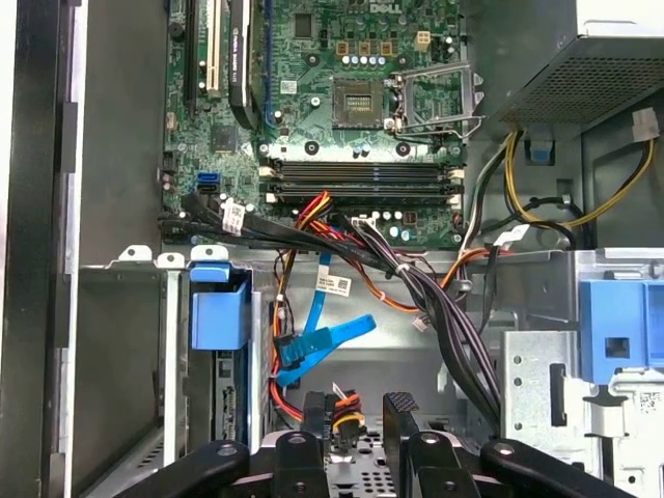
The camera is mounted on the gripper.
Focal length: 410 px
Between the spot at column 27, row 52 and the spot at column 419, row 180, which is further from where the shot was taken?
the spot at column 419, row 180
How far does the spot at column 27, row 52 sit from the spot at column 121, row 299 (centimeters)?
14.9 cm
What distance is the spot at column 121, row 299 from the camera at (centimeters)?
26.9 cm
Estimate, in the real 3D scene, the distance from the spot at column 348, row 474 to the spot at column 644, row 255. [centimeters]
19.8 cm
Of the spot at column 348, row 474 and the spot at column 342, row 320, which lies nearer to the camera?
the spot at column 348, row 474
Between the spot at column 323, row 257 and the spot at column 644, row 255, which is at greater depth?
the spot at column 323, row 257
